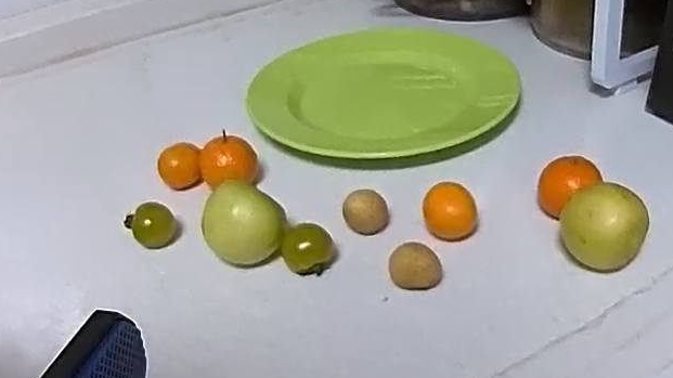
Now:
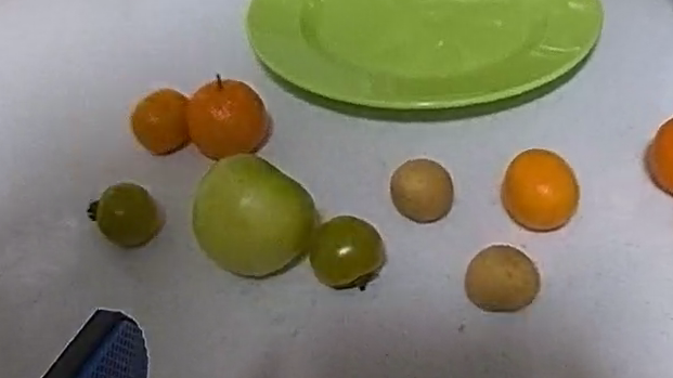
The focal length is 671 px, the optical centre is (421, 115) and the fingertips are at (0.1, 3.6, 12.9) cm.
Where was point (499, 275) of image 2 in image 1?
[409, 262]
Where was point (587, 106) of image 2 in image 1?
[502, 157]
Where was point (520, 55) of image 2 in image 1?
[452, 120]
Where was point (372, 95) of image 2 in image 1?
[337, 149]
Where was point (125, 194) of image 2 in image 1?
[152, 209]
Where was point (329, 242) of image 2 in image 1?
[294, 239]
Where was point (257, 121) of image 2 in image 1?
[251, 166]
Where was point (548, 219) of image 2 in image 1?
[454, 230]
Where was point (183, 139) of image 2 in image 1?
[196, 178]
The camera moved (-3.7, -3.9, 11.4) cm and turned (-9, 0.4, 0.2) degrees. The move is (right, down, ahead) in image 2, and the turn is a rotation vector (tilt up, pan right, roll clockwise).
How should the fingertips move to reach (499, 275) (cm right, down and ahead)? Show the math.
Match in image 1: (409, 262)
Lens distortion: small
Without the rotation = (409, 262) rotated by (9, -0.4, -0.2) degrees = (405, 154)
Parallax in y = 154 − 275 = -121 px
Pixels from centre = 154 − 115 = 39 px
Depth = (focal length × move down − pixels from centre × move ahead) / parallax = (671 × (-3.9) − 39 × 11.4) / (-121) = (-2616.9 − 444.6) / (-121) = -3061.5 / (-121) = 25.3 cm
Right of the camera ≈ 3.0 cm
Down from the camera ≈ 6.2 cm
Offset = (right, down, depth) − fingertips = (3.0, 6.2, 25.3) − (0.1, 3.6, 12.9) = (2.9, 2.6, 12.4) cm
Would the fingertips close on that exact spot? no
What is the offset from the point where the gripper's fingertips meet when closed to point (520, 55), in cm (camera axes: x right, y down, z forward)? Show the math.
Match in image 1: (452, 120)
Lens distortion: small
Without the rotation = (452, 120) rotated by (9, -0.4, -0.2) degrees = (447, 14)
Parallax in x = 447 − 520 = -73 px
Pixels from centre = 447 − 421 = 26 px
Depth = (focal length × move right − pixels from centre × move ahead) / parallax = (671 × (-3.7) − 26 × 11.4) / (-73) = (-2482.7 − 296.4) / (-73) = -2779.1 / (-73) = 38.1 cm
Right of the camera = (x − centre x) × depth / focal length = (520 − 421) × 38.1 / 671 = 5.6 cm
Down from the camera = (y − centre y) × depth / focal length = (55 − 115) × 38.1 / 671 = -3.4 cm
Offset = (right, down, depth) − fingertips = (5.6, -3.4, 38.1) − (0.1, 3.6, 12.9) = (5.5, -7.0, 25.2) cm
Would the fingertips close on that exact spot? no
